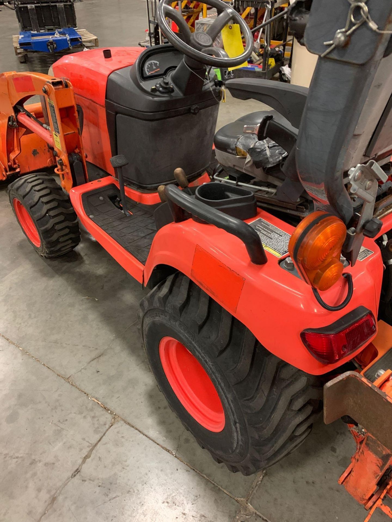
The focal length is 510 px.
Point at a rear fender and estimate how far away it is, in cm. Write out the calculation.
Position in the image: (263, 286)
Endpoints: (152, 245), (376, 316)
Size in pixels = √((376 - 152)² + (316 - 245)²) = 235 px
Real size ≈ 72.1 cm
Distance from the camera = focal length × real size / size in pixels = 510 × 72.1 / 235 = 156.5 cm
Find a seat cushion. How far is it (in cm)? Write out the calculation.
Position in the image: (236, 129)
Endpoints: (214, 143), (277, 112)
Size in pixels = √((277 - 214)² + (143 - 112)²) = 70 px
Real size ≈ 28.6 cm
Distance from the camera = focal length × real size / size in pixels = 510 × 28.6 / 70 = 208.4 cm
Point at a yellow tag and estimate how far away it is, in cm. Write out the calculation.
Position in the image: (233, 42)
Endpoints: (229, 23), (237, 68)
Size in pixels = √((237 - 229)² + (68 - 23)²) = 46 px
Real size ≈ 19.8 cm
Distance from the camera = focal length × real size / size in pixels = 510 × 19.8 / 46 = 219.5 cm
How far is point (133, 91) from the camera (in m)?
2.446
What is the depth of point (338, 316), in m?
1.494
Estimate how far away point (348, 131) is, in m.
1.255
